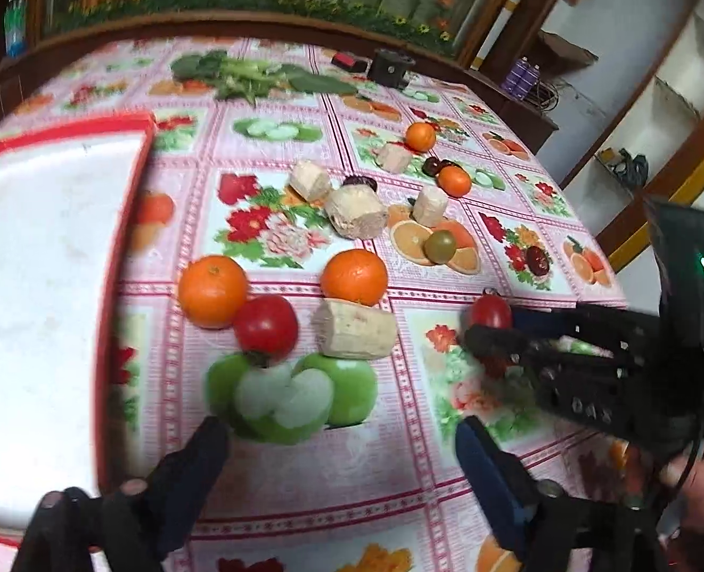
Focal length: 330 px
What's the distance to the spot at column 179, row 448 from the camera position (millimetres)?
115mm

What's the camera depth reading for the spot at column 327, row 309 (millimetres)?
154mm

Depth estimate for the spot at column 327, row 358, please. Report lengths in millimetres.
166mm

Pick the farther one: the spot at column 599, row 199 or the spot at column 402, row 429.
the spot at column 599, row 199

